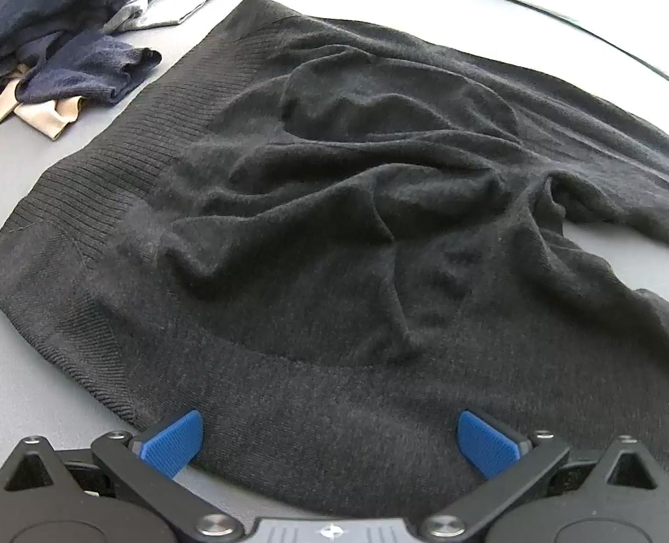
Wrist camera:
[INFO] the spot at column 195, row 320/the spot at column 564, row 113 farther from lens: the spot at column 564, row 113
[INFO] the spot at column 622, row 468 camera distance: 69 mm
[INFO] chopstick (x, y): no chopstick visible
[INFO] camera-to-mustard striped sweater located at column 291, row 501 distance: can't see any mustard striped sweater
